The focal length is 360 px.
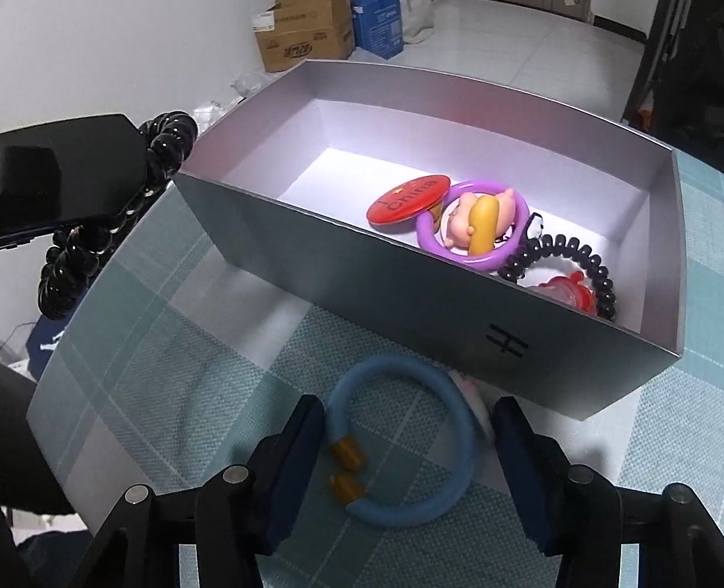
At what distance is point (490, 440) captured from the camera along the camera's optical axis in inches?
4.18

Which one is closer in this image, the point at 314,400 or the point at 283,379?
the point at 314,400

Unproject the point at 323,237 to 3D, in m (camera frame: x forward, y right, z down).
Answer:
(0.099, -0.011, -0.016)

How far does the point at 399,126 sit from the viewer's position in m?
0.168

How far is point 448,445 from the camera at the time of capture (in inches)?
4.50

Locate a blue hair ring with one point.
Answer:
[406, 441]

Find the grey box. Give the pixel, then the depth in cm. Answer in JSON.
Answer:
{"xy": [342, 267], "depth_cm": 10.8}

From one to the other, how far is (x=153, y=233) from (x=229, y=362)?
0.377 feet

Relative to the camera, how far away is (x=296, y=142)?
18.6 cm

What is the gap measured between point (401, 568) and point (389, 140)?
19.3 cm

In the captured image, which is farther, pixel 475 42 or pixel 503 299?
pixel 475 42

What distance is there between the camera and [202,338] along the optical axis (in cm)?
15.4

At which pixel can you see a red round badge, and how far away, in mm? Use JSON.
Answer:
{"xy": [408, 199], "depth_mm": 152}

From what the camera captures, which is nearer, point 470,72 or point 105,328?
point 105,328

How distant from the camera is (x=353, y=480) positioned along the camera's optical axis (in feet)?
0.361

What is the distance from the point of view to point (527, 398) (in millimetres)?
115

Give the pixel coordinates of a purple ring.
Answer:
[473,226]

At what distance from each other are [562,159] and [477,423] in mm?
115

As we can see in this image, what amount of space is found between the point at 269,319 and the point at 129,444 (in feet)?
0.306

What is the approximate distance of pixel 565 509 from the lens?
0.184 ft

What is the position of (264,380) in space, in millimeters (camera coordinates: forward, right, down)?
(139, -40, 34)
